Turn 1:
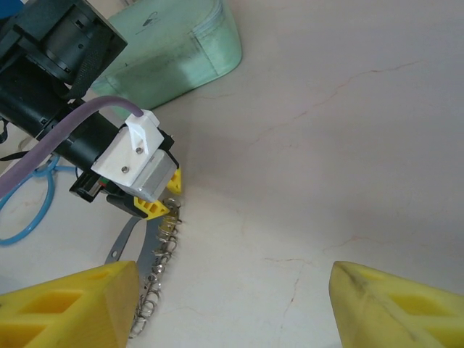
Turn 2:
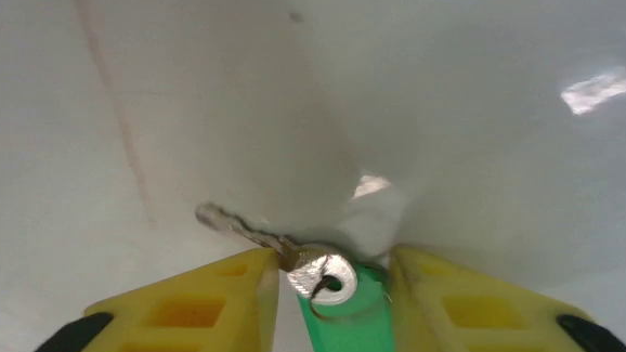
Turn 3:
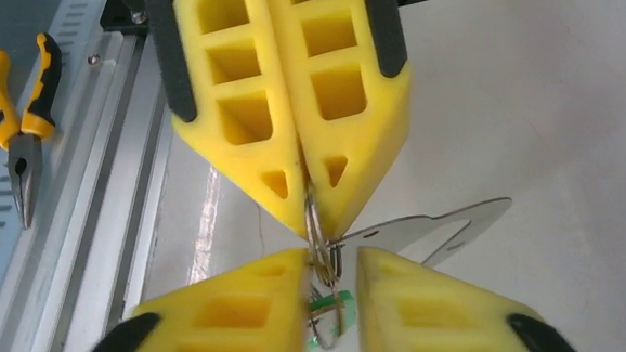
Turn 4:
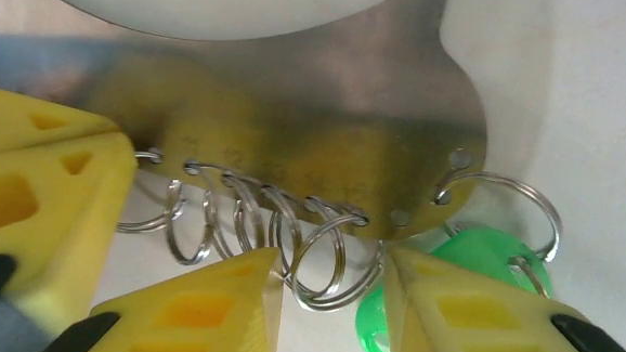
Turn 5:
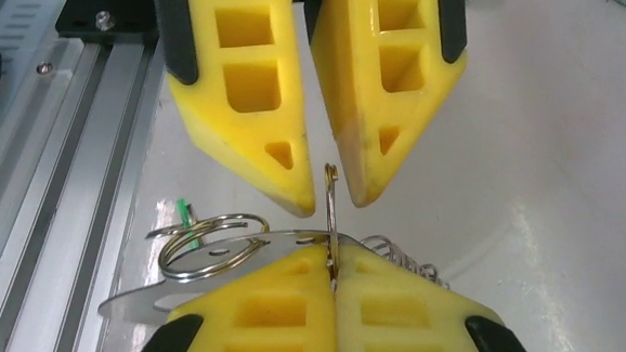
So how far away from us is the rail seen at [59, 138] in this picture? 25.0 cm
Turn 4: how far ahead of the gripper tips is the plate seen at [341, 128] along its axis 1.2 cm
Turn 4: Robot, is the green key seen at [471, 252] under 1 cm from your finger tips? No
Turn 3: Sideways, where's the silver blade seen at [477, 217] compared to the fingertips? Right 8.7 cm
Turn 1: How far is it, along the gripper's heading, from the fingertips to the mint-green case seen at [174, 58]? 38.7 cm
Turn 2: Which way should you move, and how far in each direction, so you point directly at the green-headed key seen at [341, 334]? Right 0.2 cm, down 1.8 cm
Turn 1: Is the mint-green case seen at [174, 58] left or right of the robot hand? Left
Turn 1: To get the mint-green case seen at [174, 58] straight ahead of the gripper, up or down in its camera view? Up
